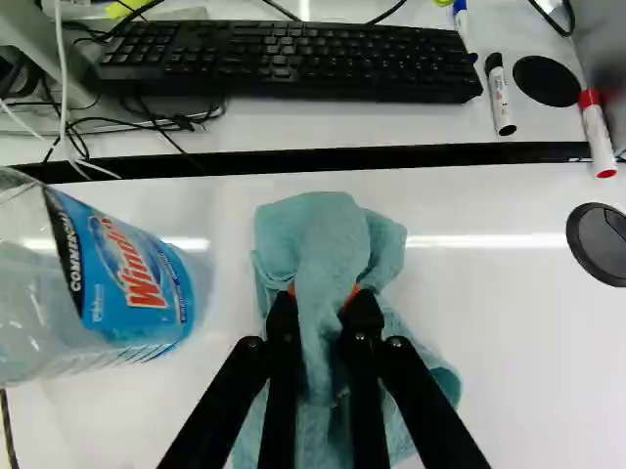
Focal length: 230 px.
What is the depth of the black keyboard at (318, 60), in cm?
26.1
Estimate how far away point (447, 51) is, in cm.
27.2
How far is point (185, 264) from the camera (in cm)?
22.5
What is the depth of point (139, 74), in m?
0.25
